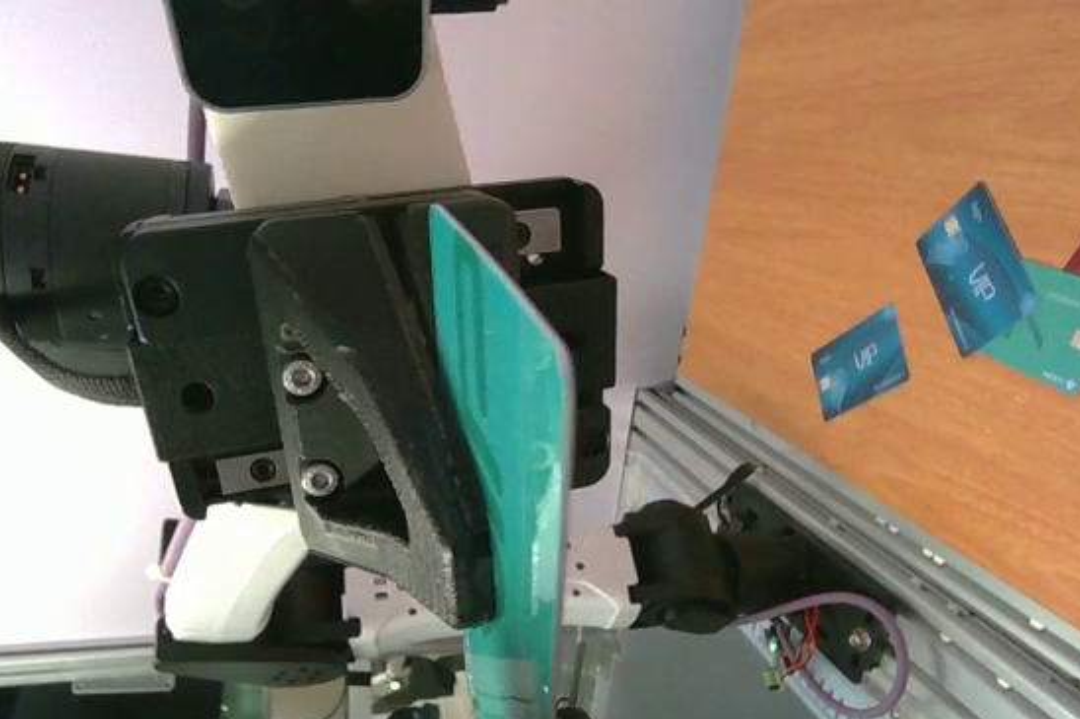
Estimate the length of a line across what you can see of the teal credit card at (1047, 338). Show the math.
True span ≈ 5.1 cm
Edge pixels: (1030, 375), (1077, 277)
Apparent span = sqrt((1077 - 1030)^2 + (375 - 277)^2) = 109 px
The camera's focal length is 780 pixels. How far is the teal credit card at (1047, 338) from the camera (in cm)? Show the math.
Distance = focal length * true span / apparent span = 780 * 5.1 / 109 = 36.5 cm
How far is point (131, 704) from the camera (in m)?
0.925
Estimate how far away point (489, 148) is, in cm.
70.9
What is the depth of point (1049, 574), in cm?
39.7
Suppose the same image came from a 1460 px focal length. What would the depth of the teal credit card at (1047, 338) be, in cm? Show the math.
Distance = focal length * true span / apparent span = 1460 * 5.1 / 109 = 68.3 cm
